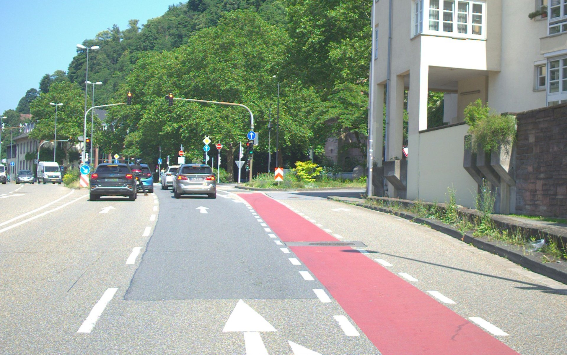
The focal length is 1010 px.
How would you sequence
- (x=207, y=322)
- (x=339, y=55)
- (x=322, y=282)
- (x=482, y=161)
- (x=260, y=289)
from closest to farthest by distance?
(x=207, y=322), (x=260, y=289), (x=322, y=282), (x=482, y=161), (x=339, y=55)

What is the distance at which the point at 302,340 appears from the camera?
28.6 ft

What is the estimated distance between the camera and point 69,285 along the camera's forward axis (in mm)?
12261

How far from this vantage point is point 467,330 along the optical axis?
30.2 feet

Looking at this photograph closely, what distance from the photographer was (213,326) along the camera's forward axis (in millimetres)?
9330

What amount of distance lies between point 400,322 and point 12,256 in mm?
8395

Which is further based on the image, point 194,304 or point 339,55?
point 339,55

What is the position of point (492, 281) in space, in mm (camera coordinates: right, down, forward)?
(2728, 1384, 13120)

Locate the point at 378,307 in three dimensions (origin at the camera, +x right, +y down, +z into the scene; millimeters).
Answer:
(1014, 1387, 10602)

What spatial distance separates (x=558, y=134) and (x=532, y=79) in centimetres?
1265

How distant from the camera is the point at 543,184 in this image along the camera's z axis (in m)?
28.0

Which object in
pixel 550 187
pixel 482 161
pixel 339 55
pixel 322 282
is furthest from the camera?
pixel 339 55

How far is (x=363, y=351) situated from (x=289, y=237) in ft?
42.6

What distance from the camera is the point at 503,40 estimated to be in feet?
133

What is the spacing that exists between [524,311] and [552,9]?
98.2 feet

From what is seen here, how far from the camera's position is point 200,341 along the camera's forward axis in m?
8.55

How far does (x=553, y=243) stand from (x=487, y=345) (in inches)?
301

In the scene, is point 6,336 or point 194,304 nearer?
point 6,336

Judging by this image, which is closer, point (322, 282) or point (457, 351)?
point (457, 351)

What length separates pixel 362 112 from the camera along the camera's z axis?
210ft

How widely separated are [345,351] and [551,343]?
74.4 inches

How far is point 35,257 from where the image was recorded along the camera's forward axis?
15.8 m

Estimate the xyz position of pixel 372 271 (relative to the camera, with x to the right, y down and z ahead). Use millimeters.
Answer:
(1271, 1357, 14149)
